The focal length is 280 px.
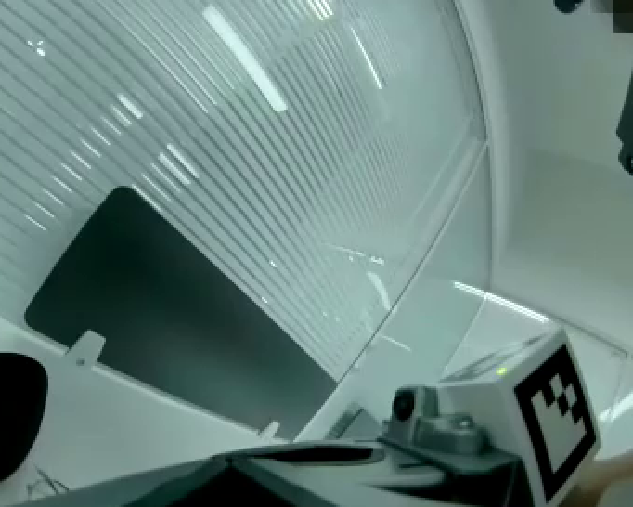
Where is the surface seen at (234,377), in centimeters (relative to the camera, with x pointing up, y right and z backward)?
(-24.9, -15.6, -50.8)

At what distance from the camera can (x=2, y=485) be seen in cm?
6.3

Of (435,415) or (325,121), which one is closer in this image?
(435,415)

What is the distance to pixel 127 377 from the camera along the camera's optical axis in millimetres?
338

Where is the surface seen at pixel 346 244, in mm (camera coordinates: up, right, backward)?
(24, 75, -744)

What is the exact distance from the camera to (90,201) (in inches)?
11.99

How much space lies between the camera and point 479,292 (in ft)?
6.560

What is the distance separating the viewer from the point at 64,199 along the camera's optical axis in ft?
0.909

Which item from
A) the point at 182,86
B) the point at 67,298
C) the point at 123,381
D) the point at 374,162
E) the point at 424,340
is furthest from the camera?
the point at 424,340

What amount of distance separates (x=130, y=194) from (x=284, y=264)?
35.3cm

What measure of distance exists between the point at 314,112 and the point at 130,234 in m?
0.449

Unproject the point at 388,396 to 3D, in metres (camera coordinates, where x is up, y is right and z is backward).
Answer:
(-0.648, 0.374, -1.251)

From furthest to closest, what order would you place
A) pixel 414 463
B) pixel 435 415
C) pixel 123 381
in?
pixel 123 381, pixel 435 415, pixel 414 463

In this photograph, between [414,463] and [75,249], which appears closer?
[414,463]

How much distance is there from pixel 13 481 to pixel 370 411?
1284mm

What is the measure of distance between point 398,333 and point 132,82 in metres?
1.100

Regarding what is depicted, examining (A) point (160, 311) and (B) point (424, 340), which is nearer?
(A) point (160, 311)

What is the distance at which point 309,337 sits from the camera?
71.2 centimetres

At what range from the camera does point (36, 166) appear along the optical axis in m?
0.244

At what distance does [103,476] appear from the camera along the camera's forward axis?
14.7 cm

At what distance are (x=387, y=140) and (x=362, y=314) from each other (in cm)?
49.6

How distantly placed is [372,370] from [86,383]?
3.196 feet

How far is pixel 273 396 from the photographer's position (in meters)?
0.612
